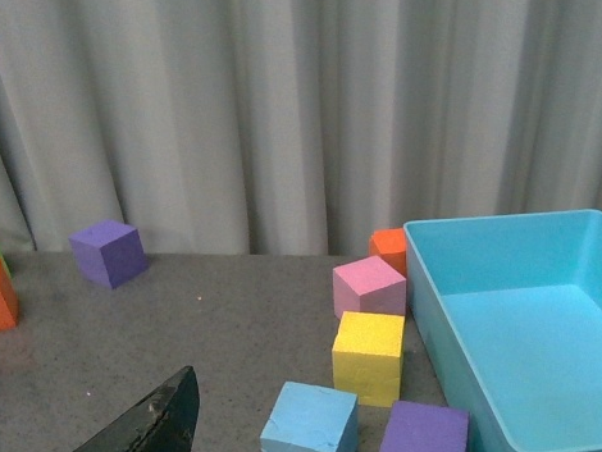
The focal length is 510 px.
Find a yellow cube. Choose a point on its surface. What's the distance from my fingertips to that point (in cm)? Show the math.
Where the fingertips would meet: pixel (395, 380), depth ~ 10.0 cm
Yellow cube: pixel (368, 350), depth ~ 44.2 cm
Forward = object depth - fingertip depth = 44.2 - 10.0 = 34.2 cm
Right of the fingertips ~ 0.3 cm
Down from the fingertips ~ 5.0 cm
Total distance = sqrt(forward**2 + right**2 + down**2) = sqrt(34.2**2 + 0.3**2 + 5.0**2) = 34.6 cm
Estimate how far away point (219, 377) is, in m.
0.504
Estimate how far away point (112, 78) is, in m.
0.628
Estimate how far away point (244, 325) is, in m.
0.575
